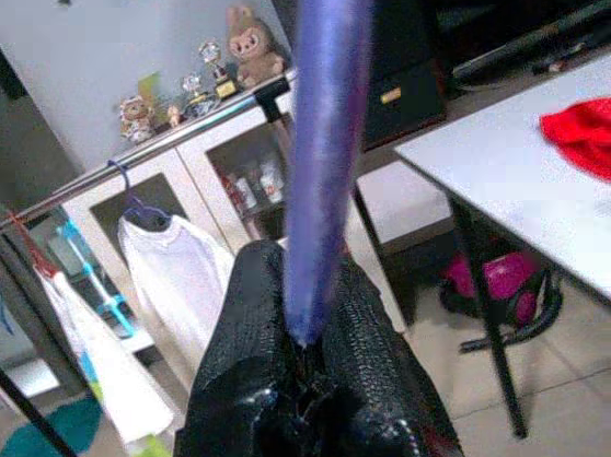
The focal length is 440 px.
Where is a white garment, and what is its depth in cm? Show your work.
Location: (118, 377)
Edge pixels: (58, 273), (151, 434)
Span in pixels = sqrt((151 - 58)^2 + (434 - 273)^2) = 186 px
Physical span ≈ 29.0 cm
Distance from the camera = focal length * physical span / span in pixels = 440 * 29.0 / 186 = 68.6 cm
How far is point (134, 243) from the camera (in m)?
0.802
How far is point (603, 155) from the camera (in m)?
0.435
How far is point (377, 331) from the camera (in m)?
0.068
